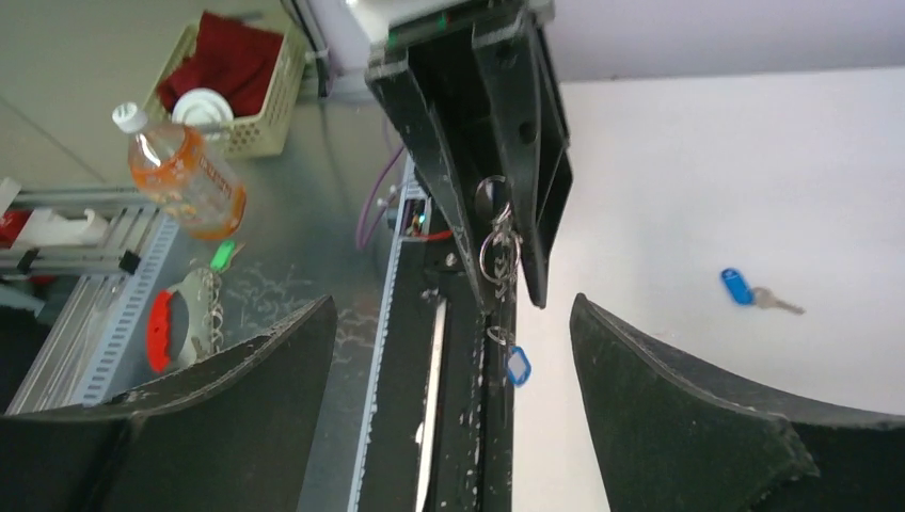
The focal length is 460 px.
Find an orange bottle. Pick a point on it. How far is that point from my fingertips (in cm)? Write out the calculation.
Where the fingertips would meet: pixel (451, 308), depth ≈ 14.9 cm
Orange bottle: pixel (184, 175), depth ≈ 54.9 cm
Ahead = object depth - fingertip depth = 54.9 - 14.9 = 40.0 cm
Right of the fingertips ≈ -32.5 cm
Down from the fingertips ≈ -11.4 cm
Straight-line distance = √(ahead² + right² + down²) = √(40.0² + (-32.5)² + (-11.4)²) = 52.8 cm
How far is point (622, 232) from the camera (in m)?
0.583
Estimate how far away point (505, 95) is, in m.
0.181
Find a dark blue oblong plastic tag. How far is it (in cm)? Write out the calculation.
Position in the image: (740, 290)
Edge pixels: (726, 268), (748, 304)
Span in pixels = √((748 - 726)² + (304 - 268)²) = 42 px
Real span ≈ 4.6 cm
Distance = focal length · real span / span in pixels = 460 · 4.6 / 42 = 50.4 cm
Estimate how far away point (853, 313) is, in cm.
49.5
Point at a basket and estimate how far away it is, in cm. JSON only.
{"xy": [253, 136], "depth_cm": 68.9}
